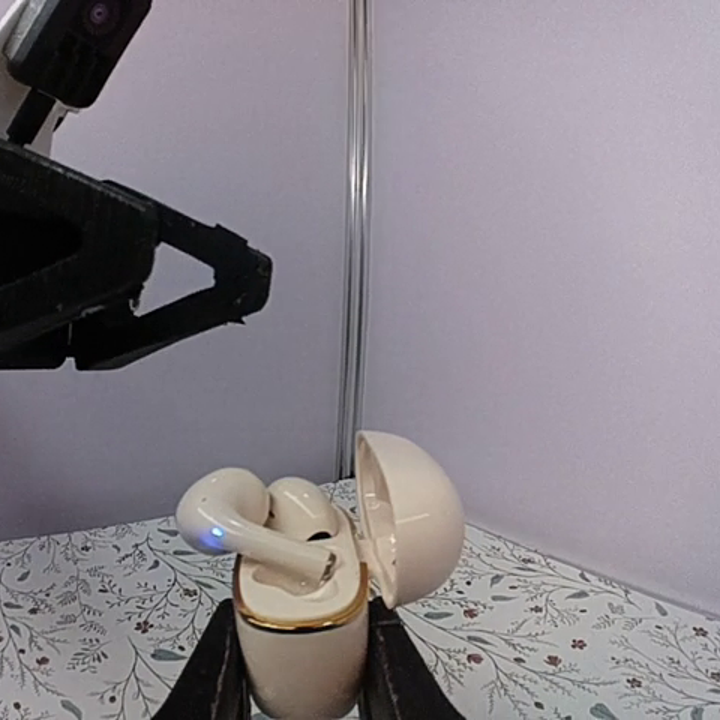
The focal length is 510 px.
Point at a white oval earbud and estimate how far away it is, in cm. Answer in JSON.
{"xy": [303, 510], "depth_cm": 9.2}
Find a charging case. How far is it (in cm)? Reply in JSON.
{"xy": [303, 636], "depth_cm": 6.5}
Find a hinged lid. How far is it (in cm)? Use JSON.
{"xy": [410, 509], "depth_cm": 6.8}
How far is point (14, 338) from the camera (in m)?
0.104
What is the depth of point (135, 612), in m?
0.444
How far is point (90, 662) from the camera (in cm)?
36.0
